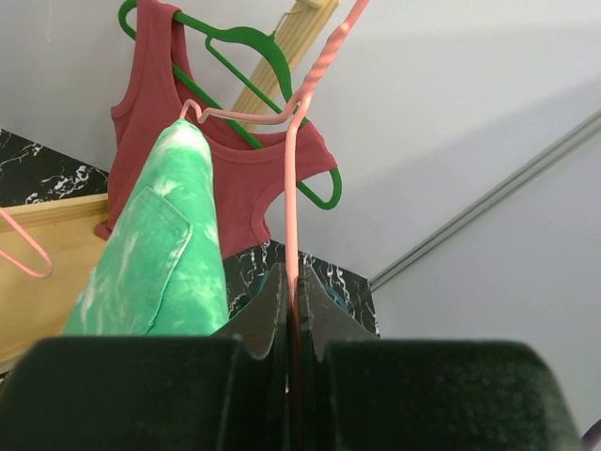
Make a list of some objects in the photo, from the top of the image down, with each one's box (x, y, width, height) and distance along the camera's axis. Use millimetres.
red tank top: [96, 0, 241, 259], 557 mm
green clothes hanger: [118, 0, 224, 210], 462 mm
wooden clothes rack: [232, 0, 108, 132], 476 mm
green tie-dye shorts: [63, 119, 165, 216], 214 mm

